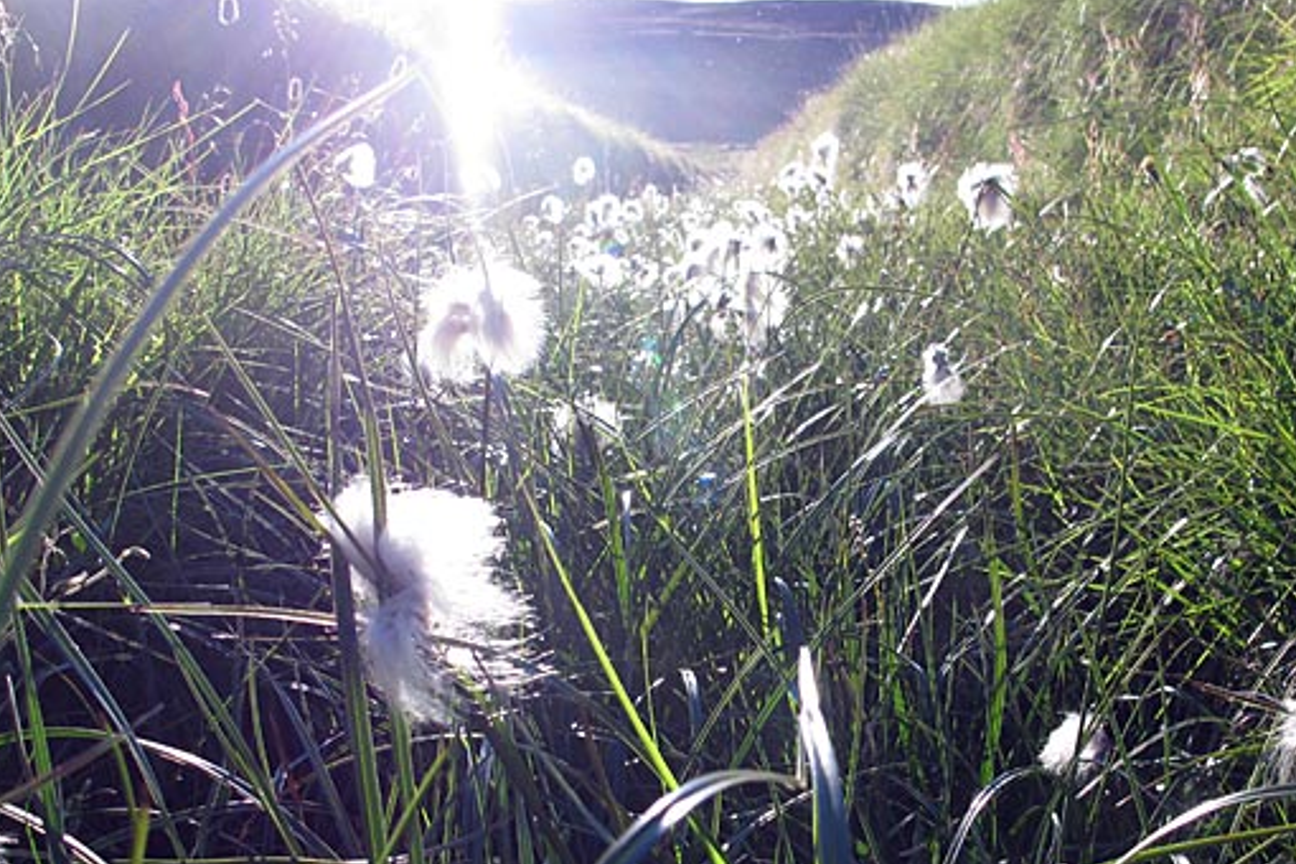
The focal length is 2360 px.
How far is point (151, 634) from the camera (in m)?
0.766
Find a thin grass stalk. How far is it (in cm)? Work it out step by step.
Pixel: (756, 509)
Opposite edges: (745, 367), (766, 641)
Span in the image = √((766 - 745)² + (641 - 367)²) = 275 px
True span ≈ 8.5 cm
Depth = focal length × true span / span in the image = 2360 × 8.5 / 275 = 72.9 cm
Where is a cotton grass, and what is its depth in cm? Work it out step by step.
Pixel: (428, 595)
Opposite edges: (367, 481), (463, 689)
Span in the image = √((463 - 367)² + (689 - 481)²) = 229 px
True span ≈ 4.8 cm
Depth = focal length × true span / span in the image = 2360 × 4.8 / 229 = 49.5 cm
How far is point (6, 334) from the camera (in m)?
0.896
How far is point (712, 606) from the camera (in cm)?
80.4
